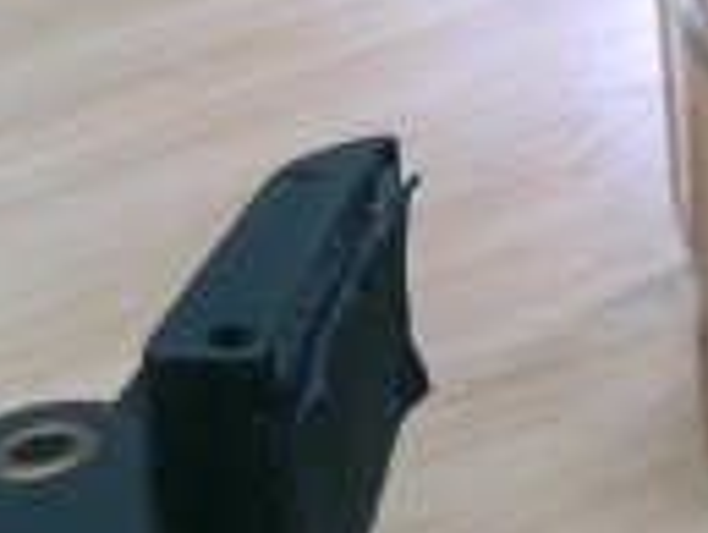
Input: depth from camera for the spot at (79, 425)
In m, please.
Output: 0.075 m
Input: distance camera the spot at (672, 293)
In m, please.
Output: 0.253 m
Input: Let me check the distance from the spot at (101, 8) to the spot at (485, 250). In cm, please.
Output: 16.8 cm
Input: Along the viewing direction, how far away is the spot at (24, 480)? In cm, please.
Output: 7.1 cm
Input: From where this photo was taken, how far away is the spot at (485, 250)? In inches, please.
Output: 10.8 in
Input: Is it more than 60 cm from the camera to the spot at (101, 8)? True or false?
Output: false
